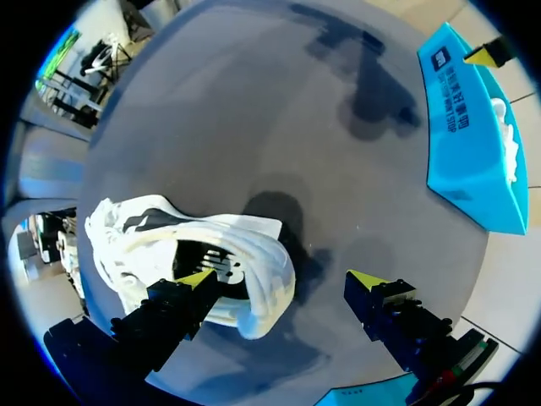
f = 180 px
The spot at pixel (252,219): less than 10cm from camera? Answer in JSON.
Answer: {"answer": false}
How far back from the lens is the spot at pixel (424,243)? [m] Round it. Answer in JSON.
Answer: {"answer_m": 0.20}
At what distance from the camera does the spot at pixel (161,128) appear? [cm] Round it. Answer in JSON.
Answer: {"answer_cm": 19}
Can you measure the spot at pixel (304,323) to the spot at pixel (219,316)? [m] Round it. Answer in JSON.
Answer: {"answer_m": 0.14}
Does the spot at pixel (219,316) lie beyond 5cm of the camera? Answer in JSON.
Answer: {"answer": true}
